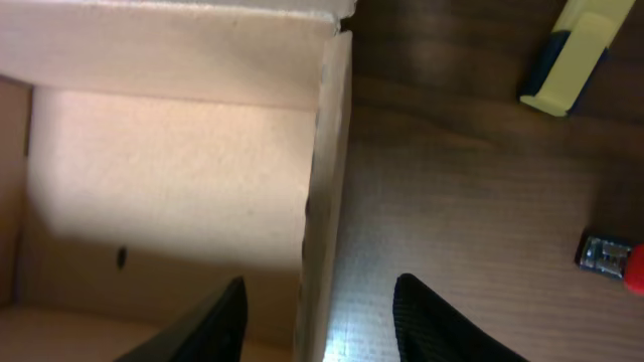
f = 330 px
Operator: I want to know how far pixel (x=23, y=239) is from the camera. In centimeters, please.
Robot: approx. 19.2 centimeters
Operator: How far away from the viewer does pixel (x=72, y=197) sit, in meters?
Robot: approx. 0.189 meters
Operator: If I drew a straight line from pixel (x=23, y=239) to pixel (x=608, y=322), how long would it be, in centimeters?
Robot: approx. 32.2 centimeters
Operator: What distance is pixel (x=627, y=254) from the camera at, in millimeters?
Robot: approx. 154 millimeters
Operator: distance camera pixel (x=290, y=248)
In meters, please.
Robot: approx. 0.176 meters
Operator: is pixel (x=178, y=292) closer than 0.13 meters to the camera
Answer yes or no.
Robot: no
